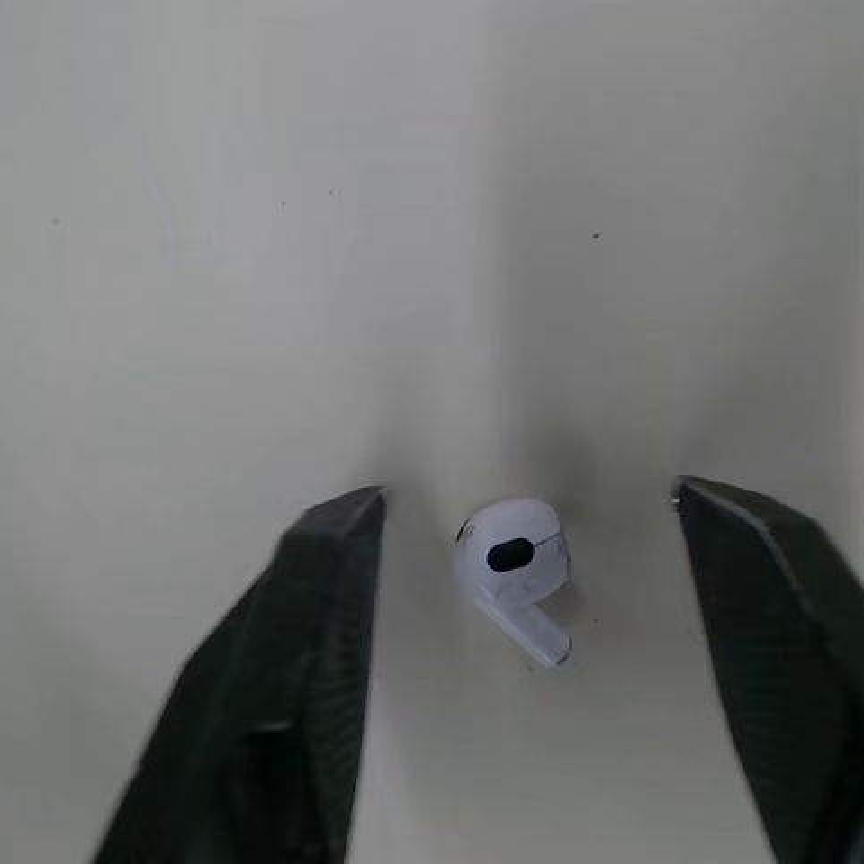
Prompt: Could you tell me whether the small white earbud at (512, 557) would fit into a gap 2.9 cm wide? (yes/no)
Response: Yes.

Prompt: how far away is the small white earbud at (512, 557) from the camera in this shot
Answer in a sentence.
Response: From the lens, the small white earbud at (512, 557) is about 101 mm away.

